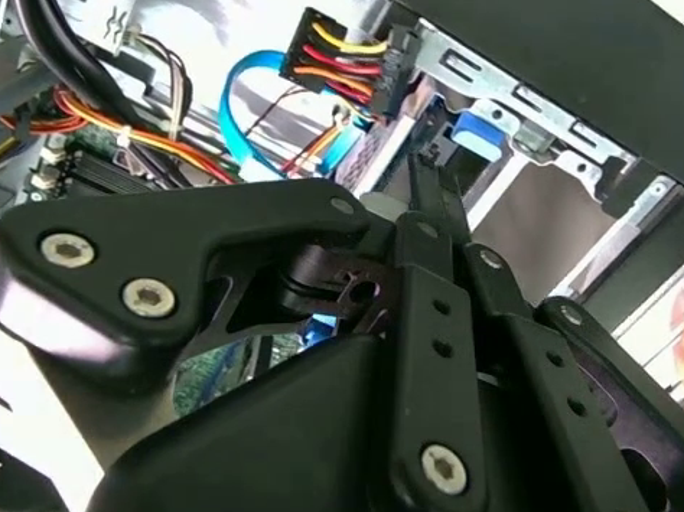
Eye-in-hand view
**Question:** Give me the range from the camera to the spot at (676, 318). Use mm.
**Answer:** 419 millimetres

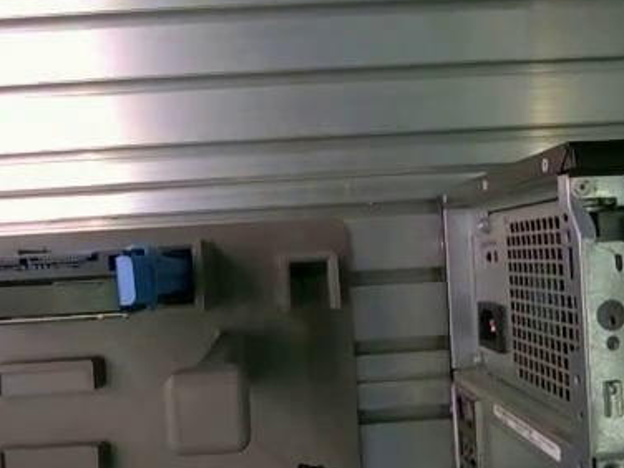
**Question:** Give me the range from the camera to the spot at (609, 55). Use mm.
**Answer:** 395 millimetres

